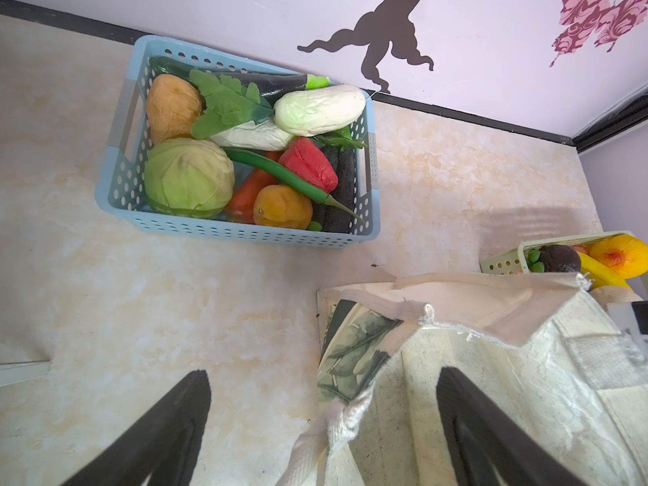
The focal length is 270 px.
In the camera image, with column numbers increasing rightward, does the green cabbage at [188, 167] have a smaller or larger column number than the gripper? Smaller.
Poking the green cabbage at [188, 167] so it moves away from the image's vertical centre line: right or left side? Right.
